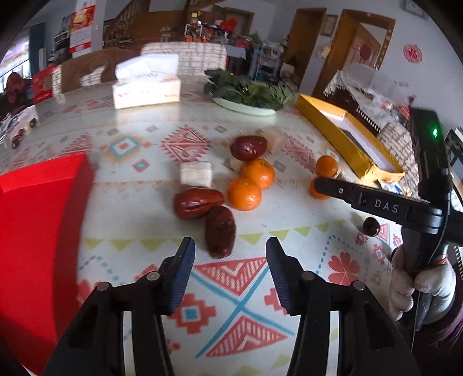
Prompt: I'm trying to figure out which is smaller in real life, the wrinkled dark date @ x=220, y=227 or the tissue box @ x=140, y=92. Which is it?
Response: the wrinkled dark date

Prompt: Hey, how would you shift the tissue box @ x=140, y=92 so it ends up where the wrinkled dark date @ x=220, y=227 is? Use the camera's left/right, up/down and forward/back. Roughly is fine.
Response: 167 millimetres right, 226 millimetres down, 133 millimetres back

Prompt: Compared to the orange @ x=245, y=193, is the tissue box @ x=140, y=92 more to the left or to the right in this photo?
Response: left

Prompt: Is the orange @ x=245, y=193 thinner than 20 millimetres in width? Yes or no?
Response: no

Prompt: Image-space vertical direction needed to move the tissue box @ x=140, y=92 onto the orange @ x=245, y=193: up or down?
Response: down

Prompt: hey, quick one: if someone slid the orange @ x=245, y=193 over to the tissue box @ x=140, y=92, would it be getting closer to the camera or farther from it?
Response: farther

